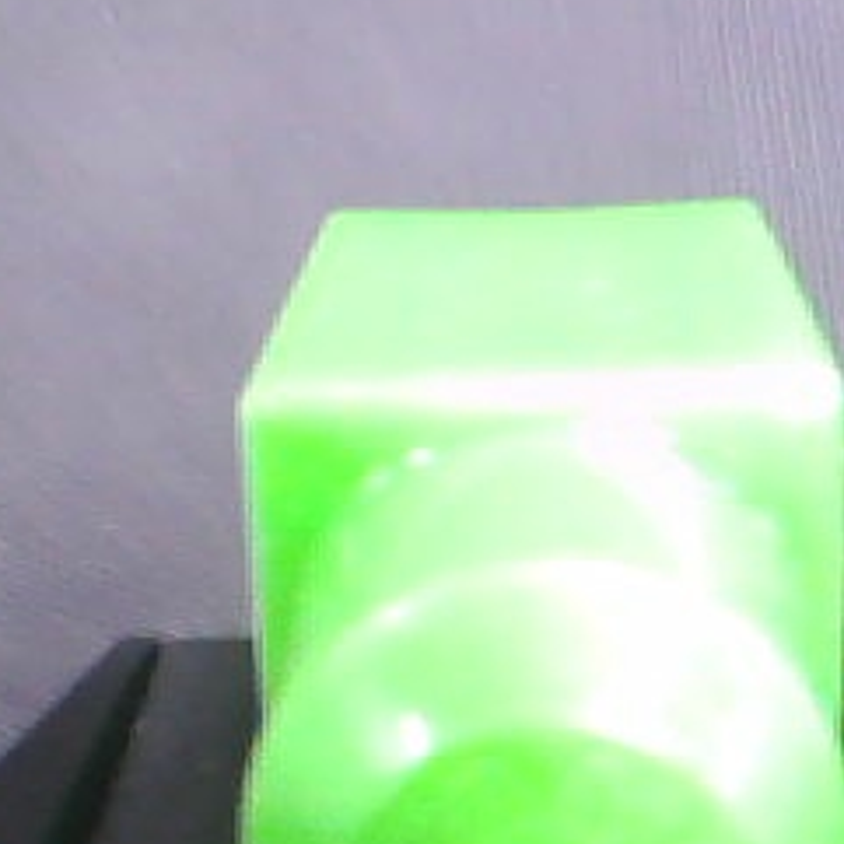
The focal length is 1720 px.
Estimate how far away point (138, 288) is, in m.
0.30
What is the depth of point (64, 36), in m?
0.33
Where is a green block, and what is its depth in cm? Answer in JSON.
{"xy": [548, 828], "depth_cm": 8.1}
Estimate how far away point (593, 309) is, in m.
0.10
